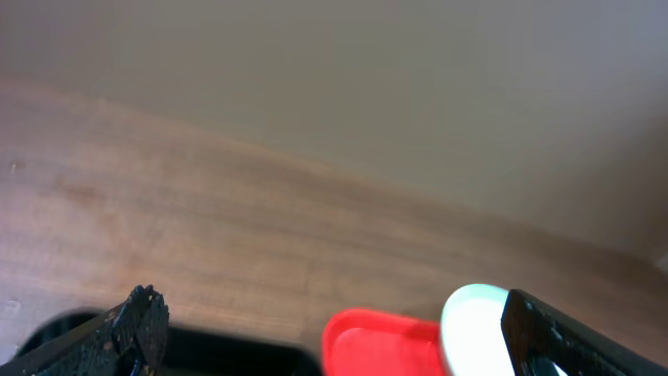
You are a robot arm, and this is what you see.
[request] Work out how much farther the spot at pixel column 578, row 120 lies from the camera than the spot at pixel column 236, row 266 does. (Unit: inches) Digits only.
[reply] 11
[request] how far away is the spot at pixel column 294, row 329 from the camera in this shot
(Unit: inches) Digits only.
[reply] 13
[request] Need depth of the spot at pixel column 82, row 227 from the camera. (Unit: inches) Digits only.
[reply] 13
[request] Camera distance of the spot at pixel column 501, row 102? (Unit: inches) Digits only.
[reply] 24
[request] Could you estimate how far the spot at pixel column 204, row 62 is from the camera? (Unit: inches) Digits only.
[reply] 21
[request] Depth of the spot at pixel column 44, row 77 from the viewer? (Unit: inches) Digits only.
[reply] 20
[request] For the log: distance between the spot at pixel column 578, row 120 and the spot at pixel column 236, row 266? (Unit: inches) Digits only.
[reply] 27
